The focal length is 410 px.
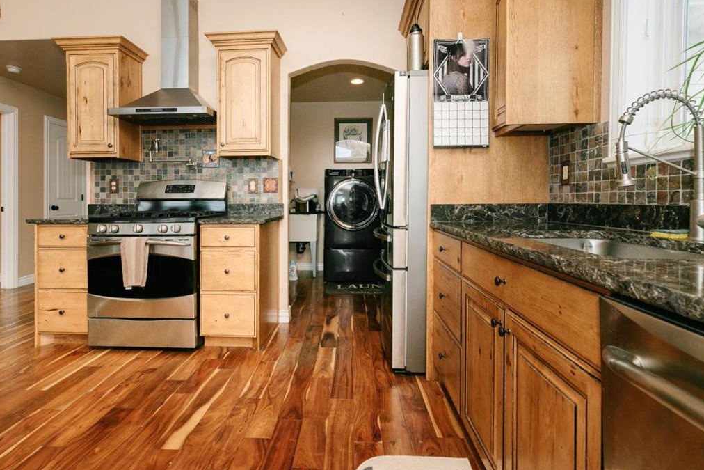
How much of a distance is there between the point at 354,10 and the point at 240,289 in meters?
2.35

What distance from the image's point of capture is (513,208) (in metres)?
2.33

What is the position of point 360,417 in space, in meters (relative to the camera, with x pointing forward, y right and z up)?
(1.87, 0.03, -0.82)

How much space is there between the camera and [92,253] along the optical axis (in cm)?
262

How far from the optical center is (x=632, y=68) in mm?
1768

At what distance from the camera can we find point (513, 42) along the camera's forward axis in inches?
74.6

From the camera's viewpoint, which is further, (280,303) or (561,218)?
(280,303)

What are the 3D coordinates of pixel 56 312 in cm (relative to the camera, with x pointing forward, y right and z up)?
(271, -204, -53)

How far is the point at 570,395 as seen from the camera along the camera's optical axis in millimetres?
869

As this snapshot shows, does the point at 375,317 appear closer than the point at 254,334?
No

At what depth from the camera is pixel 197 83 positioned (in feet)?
10.5

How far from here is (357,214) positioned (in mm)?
5077

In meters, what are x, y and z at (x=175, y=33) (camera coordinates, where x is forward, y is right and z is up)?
(3.04, -1.38, 1.57)

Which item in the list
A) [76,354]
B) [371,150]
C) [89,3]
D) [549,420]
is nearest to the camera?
[549,420]

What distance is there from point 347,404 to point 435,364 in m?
0.57

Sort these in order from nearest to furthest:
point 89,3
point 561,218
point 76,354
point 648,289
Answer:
point 648,289
point 561,218
point 76,354
point 89,3

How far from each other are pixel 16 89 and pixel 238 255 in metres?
4.02

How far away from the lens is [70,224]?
105 inches

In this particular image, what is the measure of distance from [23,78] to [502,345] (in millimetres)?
5528

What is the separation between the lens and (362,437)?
1.71m

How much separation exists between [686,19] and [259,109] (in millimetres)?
2348

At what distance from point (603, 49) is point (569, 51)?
0.45ft

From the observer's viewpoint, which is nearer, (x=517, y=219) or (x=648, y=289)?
(x=648, y=289)
